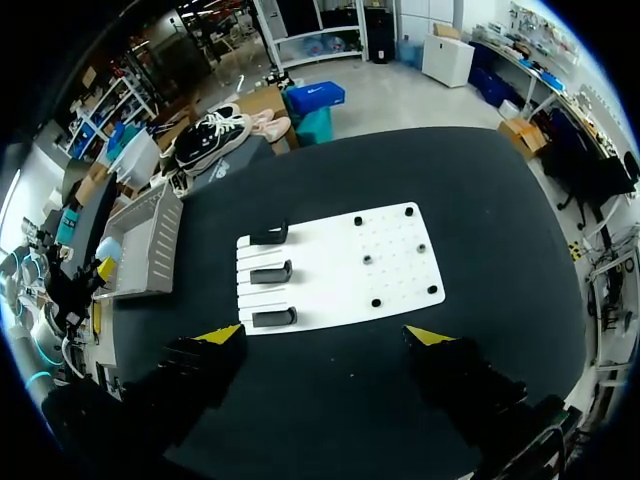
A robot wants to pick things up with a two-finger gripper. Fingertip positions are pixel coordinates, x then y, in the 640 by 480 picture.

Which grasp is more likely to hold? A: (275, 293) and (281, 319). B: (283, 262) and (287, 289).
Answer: B

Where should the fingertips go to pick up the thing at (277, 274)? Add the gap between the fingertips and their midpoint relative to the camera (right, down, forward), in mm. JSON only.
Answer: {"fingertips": [[275, 264], [277, 291]], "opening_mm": 42, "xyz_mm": [-68, 38, 294]}

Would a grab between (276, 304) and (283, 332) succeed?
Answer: Yes

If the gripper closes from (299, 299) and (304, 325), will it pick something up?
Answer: No

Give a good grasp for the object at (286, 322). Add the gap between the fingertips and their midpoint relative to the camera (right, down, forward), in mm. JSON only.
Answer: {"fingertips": [[276, 303], [280, 333]], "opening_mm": 42, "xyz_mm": [-63, 93, 275]}

